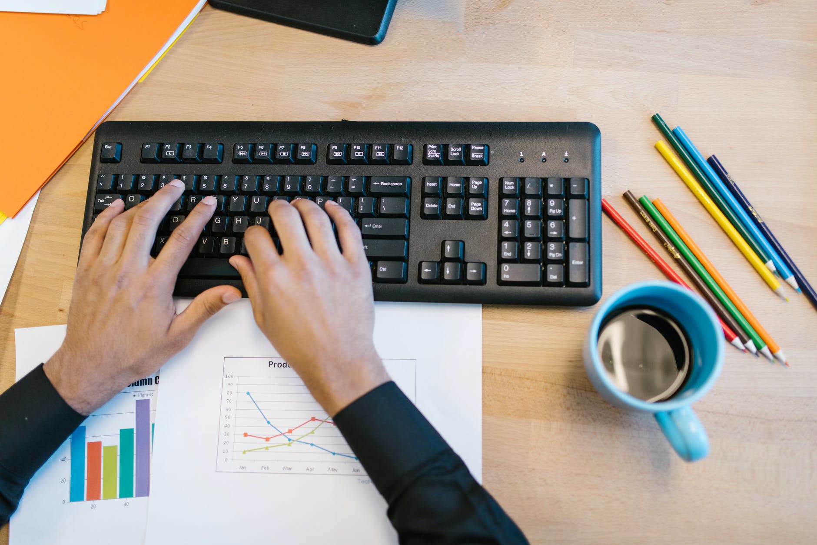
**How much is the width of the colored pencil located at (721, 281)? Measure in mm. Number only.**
7

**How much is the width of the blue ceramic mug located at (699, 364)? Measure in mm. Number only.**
100

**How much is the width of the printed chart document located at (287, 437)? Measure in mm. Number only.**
299

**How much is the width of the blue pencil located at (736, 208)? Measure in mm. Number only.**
7

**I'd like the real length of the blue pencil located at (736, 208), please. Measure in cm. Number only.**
17.7

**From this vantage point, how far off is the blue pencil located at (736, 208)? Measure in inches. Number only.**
22.1

